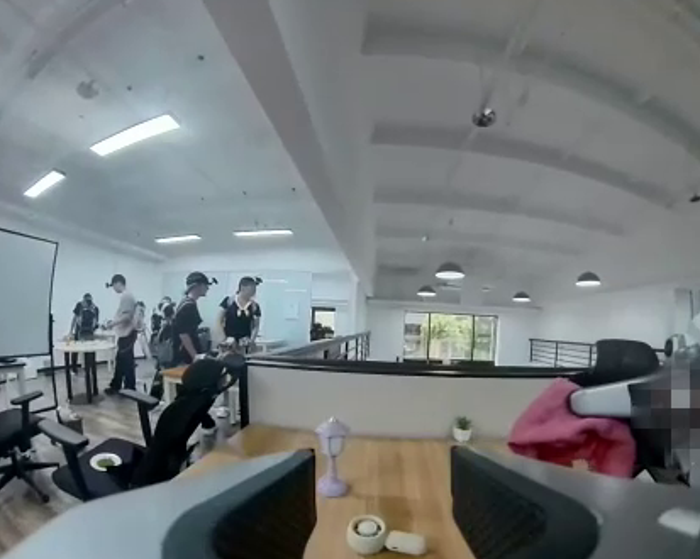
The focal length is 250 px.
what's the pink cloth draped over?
a black chair
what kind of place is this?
an open office or workspace
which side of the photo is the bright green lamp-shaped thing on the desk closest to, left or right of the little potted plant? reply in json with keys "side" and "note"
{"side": "left", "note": "the lamp-shaped thing is light purple, not bright green"}
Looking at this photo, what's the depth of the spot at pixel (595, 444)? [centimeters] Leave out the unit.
13.1
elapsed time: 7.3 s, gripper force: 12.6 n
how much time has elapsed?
7.3 s have elapsed.
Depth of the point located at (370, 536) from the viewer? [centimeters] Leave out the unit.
30.8
